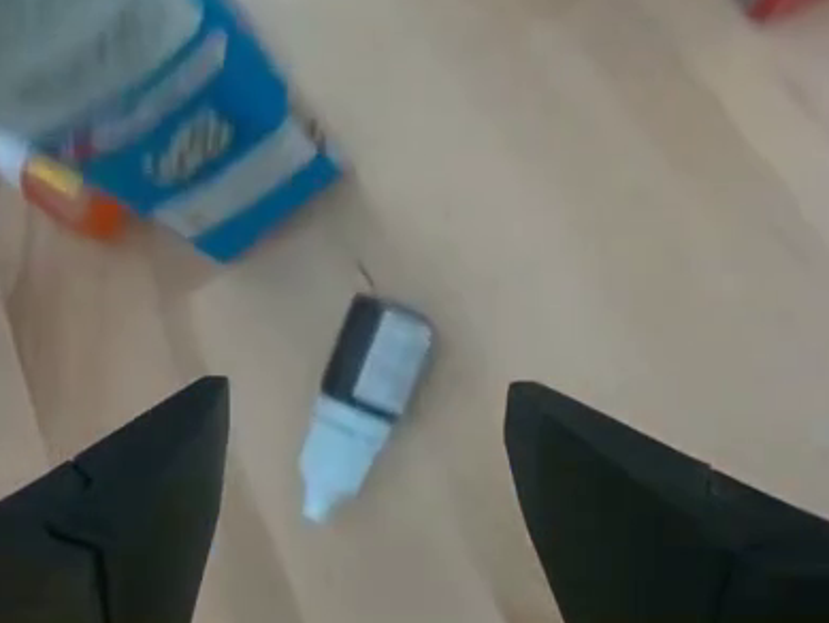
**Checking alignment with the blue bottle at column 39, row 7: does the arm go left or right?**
left

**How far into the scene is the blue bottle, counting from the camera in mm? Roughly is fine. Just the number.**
88

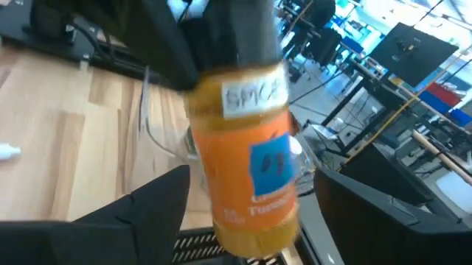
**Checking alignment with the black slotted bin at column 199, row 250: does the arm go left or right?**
left

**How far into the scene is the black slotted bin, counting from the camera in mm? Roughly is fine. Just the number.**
251

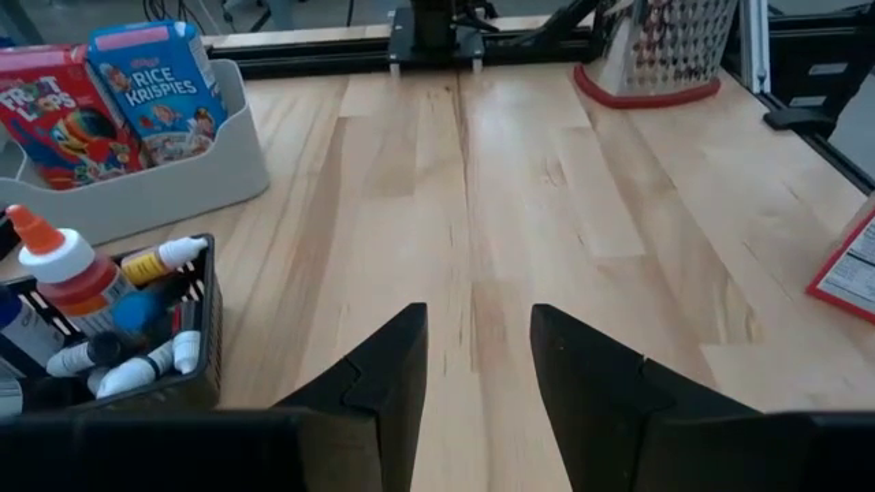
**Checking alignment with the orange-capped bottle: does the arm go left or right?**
left

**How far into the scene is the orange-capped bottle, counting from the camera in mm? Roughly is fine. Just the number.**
232

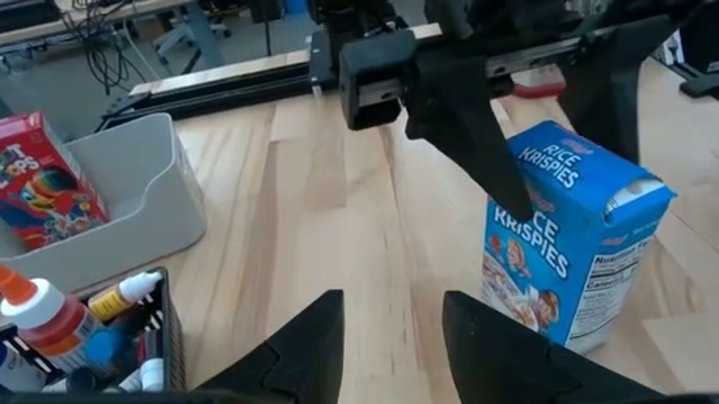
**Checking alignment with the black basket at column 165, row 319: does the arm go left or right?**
left

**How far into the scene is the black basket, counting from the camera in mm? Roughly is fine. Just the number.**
266

